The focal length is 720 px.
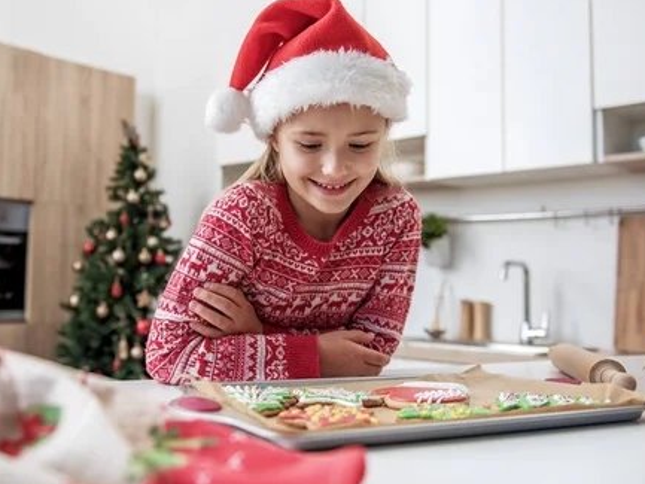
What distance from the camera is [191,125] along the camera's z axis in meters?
4.56

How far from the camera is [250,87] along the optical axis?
1481 millimetres

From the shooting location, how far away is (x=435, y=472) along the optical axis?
1.95 feet

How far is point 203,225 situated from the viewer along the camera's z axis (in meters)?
1.29

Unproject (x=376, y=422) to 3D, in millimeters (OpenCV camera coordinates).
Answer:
(51, 173, 702)

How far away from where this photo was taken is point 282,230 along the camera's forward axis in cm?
136

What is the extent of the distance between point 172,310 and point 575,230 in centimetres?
225

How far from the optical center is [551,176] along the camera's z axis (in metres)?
3.04

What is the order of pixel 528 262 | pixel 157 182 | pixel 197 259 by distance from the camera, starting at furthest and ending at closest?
pixel 157 182 > pixel 528 262 > pixel 197 259

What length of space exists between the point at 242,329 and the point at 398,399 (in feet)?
1.58

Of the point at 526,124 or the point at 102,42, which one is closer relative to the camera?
the point at 526,124

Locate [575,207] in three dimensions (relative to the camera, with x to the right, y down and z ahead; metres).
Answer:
(1.05, -0.14, 3.06)

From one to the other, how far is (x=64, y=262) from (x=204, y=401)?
332cm

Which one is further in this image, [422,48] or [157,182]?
[157,182]

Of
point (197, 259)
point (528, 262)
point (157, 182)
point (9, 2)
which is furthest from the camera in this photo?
point (157, 182)

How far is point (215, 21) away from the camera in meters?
4.59

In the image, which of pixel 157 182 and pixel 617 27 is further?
pixel 157 182

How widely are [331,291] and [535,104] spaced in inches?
69.8

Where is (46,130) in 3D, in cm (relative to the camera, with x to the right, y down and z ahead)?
(-148, -60, 377)

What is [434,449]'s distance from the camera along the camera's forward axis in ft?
2.24

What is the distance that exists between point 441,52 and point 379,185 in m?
1.80

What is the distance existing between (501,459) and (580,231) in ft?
8.44

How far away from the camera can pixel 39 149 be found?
3731mm
